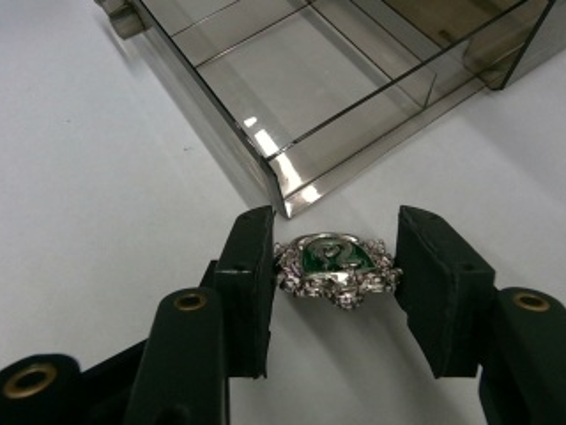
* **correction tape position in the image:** not found
